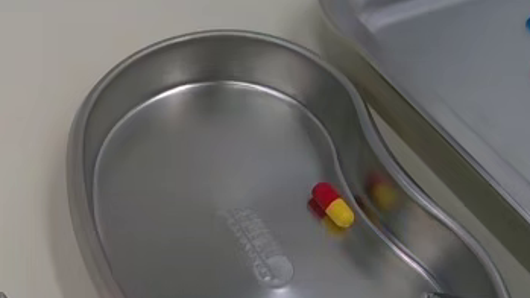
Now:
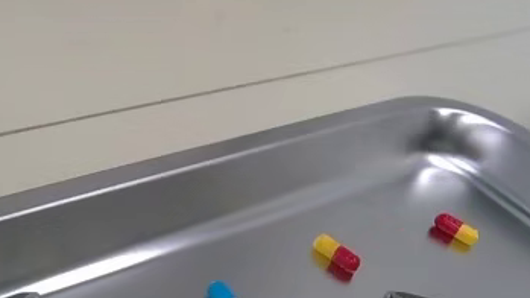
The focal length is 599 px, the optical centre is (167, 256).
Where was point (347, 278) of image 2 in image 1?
out of view
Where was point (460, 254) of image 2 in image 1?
out of view
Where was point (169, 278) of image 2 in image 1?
[499, 4]
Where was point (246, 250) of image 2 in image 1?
out of view
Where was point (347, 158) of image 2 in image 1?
out of view
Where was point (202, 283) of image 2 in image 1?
[529, 5]
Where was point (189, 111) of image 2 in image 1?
out of view
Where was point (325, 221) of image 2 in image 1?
out of view
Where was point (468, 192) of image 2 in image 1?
out of view
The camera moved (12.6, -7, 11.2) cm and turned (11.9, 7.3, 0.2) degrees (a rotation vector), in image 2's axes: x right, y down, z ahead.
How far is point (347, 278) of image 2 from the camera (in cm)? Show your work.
Match in image 1: out of view, so can't triangulate
Estimated depth ≈ 23.8 cm
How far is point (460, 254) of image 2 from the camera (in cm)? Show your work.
Match in image 1: out of view, so can't triangulate
Estimated depth ≈ 25.8 cm
